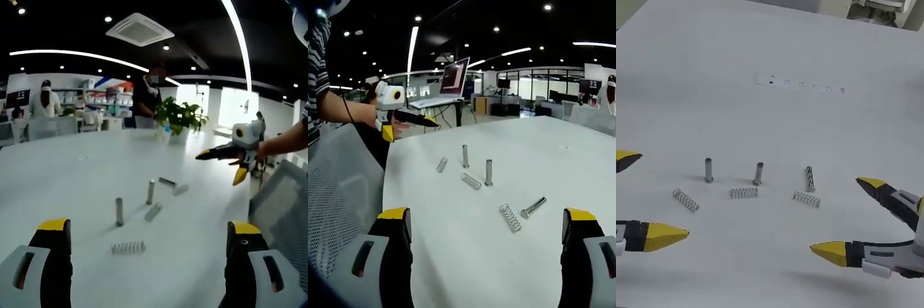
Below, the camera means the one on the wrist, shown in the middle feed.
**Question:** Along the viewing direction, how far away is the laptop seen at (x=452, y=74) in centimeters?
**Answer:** Roughly 76.7 cm from the viewpoint.

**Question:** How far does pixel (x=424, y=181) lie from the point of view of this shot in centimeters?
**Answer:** It's 30.5 cm away.

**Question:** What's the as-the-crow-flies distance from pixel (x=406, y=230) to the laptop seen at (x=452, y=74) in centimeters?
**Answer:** Straight line: 88.5 cm.

